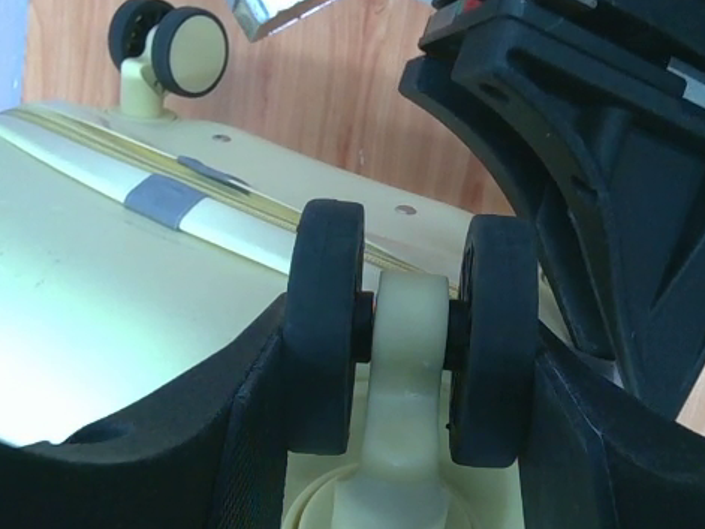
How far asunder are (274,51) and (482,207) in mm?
195

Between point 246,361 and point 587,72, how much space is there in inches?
3.58

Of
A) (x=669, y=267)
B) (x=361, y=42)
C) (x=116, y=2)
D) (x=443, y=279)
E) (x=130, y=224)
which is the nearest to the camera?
(x=443, y=279)

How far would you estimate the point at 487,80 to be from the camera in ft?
0.443

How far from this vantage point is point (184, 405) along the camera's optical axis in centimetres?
9.2

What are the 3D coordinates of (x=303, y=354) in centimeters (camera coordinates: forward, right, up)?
(11.9, -0.9, -1.6)

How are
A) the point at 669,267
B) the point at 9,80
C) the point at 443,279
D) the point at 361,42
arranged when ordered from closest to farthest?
1. the point at 443,279
2. the point at 669,267
3. the point at 361,42
4. the point at 9,80

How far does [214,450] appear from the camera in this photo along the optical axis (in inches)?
3.04

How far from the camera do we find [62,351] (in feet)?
0.694

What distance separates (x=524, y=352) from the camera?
0.371 ft

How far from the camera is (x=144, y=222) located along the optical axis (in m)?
0.241

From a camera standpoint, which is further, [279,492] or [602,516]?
[279,492]

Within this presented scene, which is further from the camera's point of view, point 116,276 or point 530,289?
point 116,276

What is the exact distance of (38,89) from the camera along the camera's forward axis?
1.961 feet

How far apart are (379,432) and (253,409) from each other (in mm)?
40

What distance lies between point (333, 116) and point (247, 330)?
14.12 inches

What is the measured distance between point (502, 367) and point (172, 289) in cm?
13.1

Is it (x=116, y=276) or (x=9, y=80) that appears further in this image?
(x=9, y=80)

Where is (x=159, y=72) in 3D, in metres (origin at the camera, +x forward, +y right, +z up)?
(0.356, -0.103, 0.104)

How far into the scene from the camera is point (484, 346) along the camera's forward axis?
0.378 feet

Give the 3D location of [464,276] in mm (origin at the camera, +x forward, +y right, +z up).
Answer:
(136, 24, -2)

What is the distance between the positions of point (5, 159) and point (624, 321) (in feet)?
0.841

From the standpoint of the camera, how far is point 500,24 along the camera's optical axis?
13.0 cm
